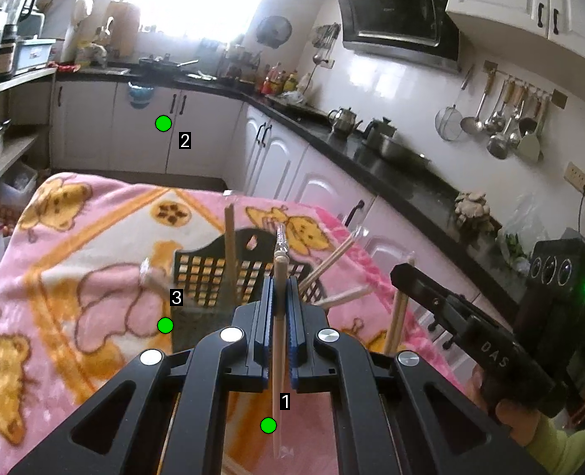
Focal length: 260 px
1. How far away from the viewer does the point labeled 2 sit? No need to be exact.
approx. 1.32 m
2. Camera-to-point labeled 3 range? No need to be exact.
approx. 0.31 m
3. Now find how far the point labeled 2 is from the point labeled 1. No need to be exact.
approx. 1.60 m
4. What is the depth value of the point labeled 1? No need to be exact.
approx. 0.25 m
